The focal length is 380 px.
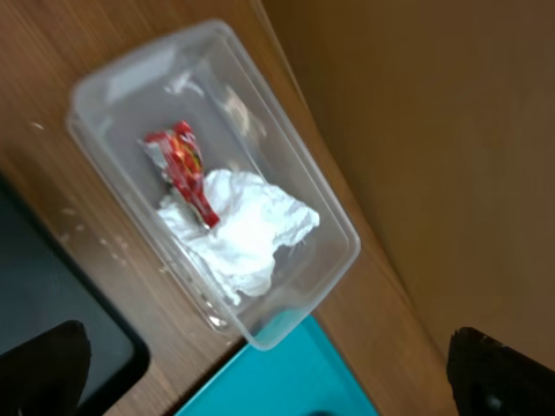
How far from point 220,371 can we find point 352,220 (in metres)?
0.303

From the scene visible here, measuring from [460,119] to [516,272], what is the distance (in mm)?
206

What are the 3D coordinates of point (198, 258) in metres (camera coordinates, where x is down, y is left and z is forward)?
(0.059, 0.093, 0.438)

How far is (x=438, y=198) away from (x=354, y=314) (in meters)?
0.224

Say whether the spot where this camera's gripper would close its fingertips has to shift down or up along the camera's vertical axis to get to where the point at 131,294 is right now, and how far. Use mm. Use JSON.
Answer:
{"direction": "down", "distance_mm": 64}

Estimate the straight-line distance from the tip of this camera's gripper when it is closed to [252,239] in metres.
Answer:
0.372

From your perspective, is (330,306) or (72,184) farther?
(330,306)

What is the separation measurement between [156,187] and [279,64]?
0.883ft

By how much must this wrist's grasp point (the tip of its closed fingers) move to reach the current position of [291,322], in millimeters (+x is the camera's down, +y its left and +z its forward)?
(94, -19, 322)

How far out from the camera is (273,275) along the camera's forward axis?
1.683 ft

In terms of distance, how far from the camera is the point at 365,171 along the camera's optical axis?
0.573 m

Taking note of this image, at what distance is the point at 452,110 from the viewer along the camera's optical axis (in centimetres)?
42.0

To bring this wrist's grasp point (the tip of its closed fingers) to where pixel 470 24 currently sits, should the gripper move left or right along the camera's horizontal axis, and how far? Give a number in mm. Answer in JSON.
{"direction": "right", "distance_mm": 189}

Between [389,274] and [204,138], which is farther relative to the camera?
[389,274]

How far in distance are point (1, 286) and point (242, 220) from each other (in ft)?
0.837

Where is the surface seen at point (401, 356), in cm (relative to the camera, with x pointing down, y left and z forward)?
(25.2, -21.0, 63.5)

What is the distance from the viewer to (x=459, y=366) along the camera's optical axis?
0.091 metres

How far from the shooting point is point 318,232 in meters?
0.505

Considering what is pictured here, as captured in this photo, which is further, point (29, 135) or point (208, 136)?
point (208, 136)

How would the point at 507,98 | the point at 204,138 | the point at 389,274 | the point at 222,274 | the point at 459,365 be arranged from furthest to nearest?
the point at 389,274, the point at 204,138, the point at 222,274, the point at 507,98, the point at 459,365

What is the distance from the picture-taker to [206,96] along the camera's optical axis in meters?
0.489

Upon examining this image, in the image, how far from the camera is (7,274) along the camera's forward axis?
36.4cm

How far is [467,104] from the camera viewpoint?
40.4 cm

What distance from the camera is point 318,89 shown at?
561mm

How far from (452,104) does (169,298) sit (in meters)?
0.393

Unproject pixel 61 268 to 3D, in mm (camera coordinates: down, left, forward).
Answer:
(64, 227, 389)

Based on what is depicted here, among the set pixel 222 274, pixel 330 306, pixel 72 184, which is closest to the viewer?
pixel 72 184
